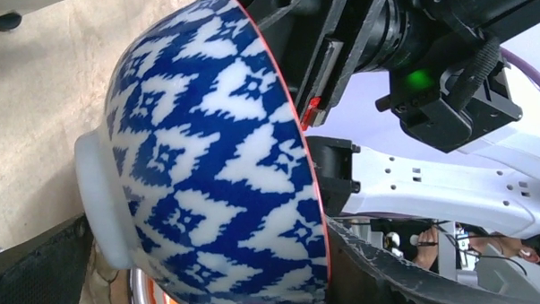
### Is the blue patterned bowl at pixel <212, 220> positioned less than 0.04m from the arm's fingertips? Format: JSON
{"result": false}

